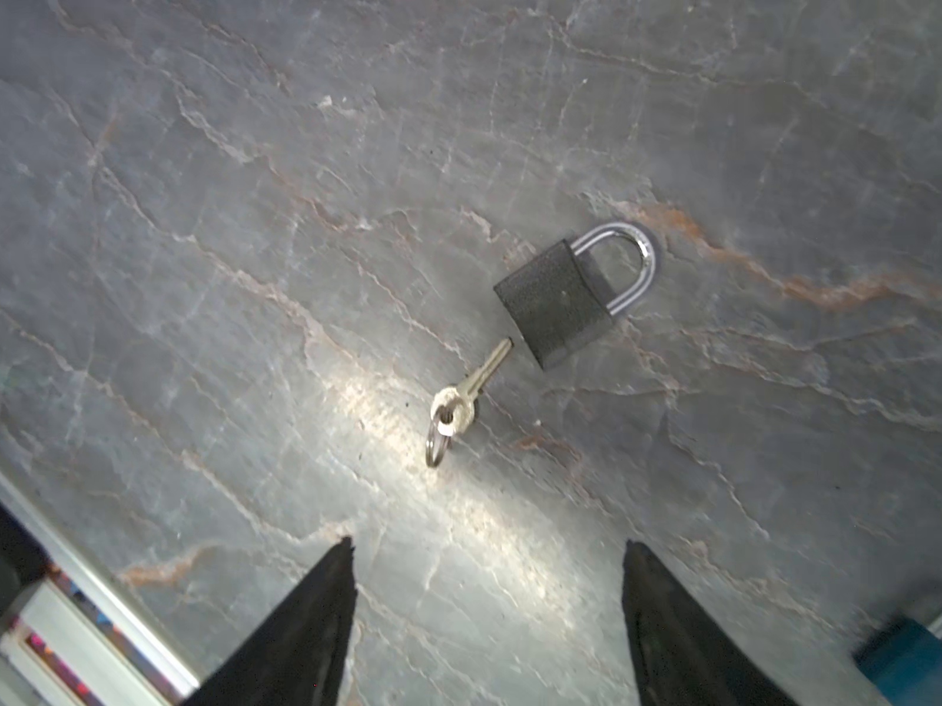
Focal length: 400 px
Am I right that the padlock @ (561,317) is wider than 77 millimetres?
=> Nope
Measure longest side of the padlock @ (561,317). Report lengths in millimetres.
=> 51 millimetres
Say how far the padlock @ (561,317) is from the key @ (455,398). Report lengths in millimetres.
=> 48 millimetres
How far does the padlock @ (561,317) lie from the point of view of this shot, in millimetres?
=> 129 millimetres
